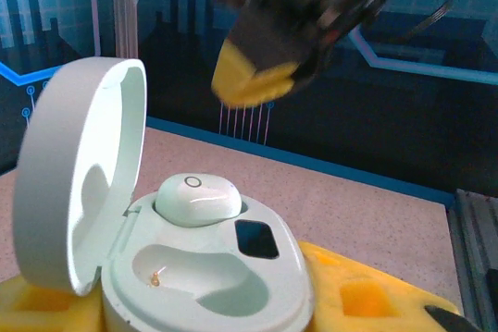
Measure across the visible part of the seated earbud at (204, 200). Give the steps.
Real size ≈ 2.3 cm
Edge pixels: (155, 200), (241, 200)
Apparent size = 241 − 155 = 86 px
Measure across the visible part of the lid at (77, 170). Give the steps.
Real size ≈ 4.7 cm
Edge pixels: (50, 288), (103, 57)
Apparent size = √((103 − 50)² + (288 − 57)²) = 237 px
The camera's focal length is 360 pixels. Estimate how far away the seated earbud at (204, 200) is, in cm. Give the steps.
Depth = focal length × real size / apparent size = 360 × 2.3 / 86 = 9.6 cm
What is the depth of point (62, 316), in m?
0.067
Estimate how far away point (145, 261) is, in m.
0.080
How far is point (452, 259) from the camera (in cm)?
48.5
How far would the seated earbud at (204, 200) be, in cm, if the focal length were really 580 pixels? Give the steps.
Depth = focal length × real size / apparent size = 580 × 2.3 / 86 = 15.5 cm
